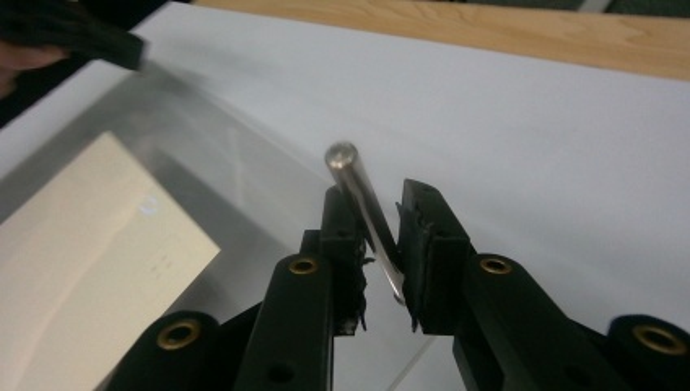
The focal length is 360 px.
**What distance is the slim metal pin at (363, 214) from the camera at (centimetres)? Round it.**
9 centimetres

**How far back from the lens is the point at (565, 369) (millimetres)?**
47 millimetres

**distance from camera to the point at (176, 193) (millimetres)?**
270 millimetres

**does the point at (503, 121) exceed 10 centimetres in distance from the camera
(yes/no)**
Yes

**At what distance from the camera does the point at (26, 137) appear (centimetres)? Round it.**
40 centimetres

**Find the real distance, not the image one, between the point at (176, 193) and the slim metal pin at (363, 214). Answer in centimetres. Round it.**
23 centimetres

